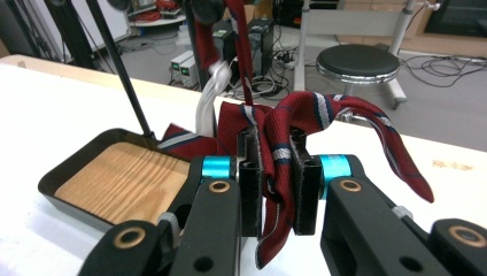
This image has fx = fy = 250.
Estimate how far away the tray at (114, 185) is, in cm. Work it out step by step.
True size ≈ 10.1 cm
Edges: (85, 221), (143, 136)
Apparent size = √((143 - 85)² + (221 - 136)²) = 103 px
Depth = focal length · true size / apparent size = 250 · 10.1 / 103 = 24.5 cm
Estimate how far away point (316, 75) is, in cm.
170.6
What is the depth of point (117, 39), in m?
2.231
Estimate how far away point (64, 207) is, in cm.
22.1
